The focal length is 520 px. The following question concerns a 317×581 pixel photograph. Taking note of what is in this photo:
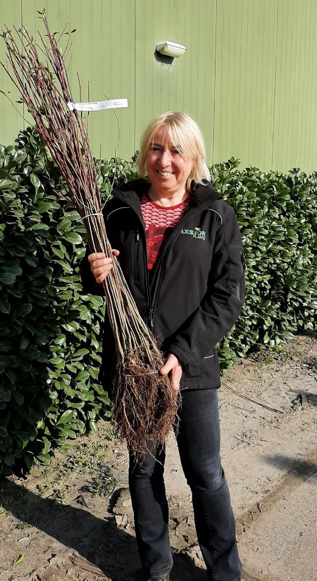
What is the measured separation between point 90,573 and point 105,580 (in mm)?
86

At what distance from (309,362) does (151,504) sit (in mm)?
3573

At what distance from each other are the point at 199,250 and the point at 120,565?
168 centimetres

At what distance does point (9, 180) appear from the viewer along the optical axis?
293 cm

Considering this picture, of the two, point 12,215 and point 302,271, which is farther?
point 302,271

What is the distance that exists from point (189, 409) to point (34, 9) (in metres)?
3.68

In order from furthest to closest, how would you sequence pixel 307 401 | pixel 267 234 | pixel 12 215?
pixel 267 234 > pixel 307 401 > pixel 12 215

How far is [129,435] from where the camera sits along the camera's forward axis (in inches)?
86.9

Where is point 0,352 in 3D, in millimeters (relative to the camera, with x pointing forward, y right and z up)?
(2990, -910, -358)

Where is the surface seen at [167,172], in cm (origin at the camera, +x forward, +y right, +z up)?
(220, 4, 50)

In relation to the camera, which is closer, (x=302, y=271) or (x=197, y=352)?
(x=197, y=352)

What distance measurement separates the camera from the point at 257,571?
8.66 feet

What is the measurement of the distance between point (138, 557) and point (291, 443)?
1633 mm

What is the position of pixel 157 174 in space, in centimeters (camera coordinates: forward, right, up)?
(222, -1, 50)

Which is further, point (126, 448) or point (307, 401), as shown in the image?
point (307, 401)

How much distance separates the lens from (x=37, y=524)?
2924 millimetres

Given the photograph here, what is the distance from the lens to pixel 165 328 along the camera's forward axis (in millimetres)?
2230

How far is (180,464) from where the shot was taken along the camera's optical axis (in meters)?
3.56

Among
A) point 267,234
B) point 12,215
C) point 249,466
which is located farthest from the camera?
point 267,234

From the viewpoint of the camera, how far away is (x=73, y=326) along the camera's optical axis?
3.30 meters

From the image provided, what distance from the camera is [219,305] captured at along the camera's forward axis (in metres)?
2.19

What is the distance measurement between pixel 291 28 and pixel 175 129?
21.2ft

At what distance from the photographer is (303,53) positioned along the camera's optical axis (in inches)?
309
